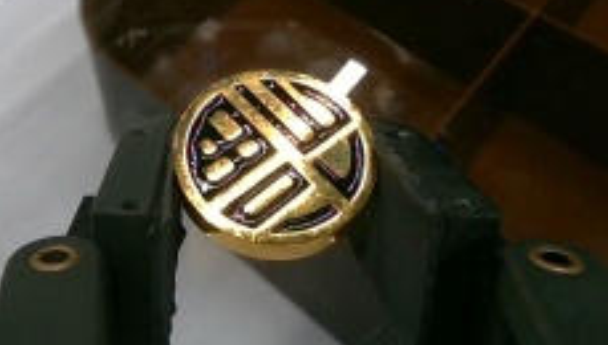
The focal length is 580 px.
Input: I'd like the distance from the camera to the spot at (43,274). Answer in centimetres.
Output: 6.4 centimetres
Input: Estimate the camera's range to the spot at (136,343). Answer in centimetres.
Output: 7.7 centimetres
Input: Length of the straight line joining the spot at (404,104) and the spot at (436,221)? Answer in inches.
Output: 7.2 inches
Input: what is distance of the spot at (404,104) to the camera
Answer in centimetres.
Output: 25.5 centimetres
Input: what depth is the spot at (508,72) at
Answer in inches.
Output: 9.6 inches
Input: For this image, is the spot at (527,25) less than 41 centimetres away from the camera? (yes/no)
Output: yes
